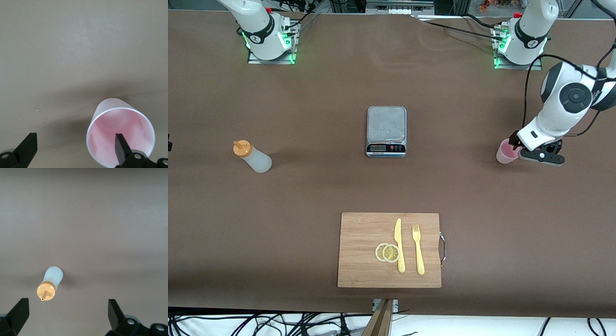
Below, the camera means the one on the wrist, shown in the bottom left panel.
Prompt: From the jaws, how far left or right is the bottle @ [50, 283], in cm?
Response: Left: 6.9 centimetres

